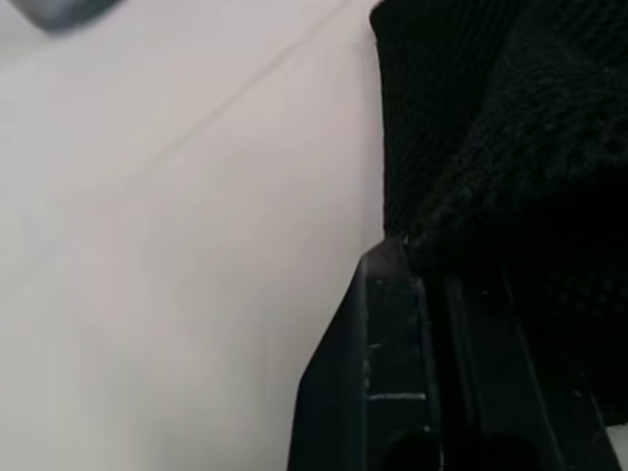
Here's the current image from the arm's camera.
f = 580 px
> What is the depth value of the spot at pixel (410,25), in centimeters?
17.9 centimeters
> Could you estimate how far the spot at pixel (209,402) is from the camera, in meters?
0.136 meters
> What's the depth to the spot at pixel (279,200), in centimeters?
16.8 centimeters
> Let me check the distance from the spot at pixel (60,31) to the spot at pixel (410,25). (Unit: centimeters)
25.5 centimeters
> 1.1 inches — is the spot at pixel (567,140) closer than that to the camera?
no
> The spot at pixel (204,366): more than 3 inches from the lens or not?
yes
